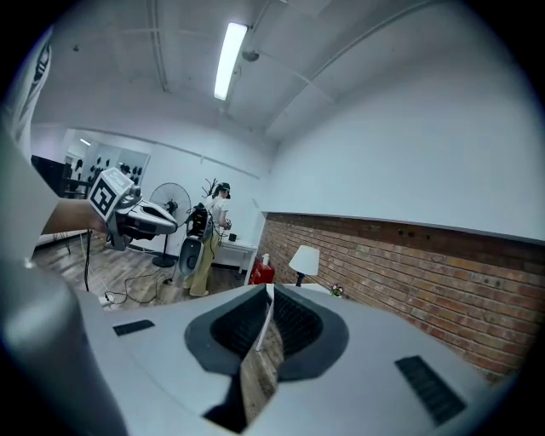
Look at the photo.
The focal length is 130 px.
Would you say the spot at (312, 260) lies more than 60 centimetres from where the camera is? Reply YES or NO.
YES
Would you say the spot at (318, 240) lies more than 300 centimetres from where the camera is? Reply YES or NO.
NO
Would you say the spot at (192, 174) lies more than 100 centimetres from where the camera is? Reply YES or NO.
YES
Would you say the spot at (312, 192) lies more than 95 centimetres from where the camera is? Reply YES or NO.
YES
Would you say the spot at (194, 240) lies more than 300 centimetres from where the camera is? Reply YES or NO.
NO
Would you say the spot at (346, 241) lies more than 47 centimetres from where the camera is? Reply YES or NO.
YES
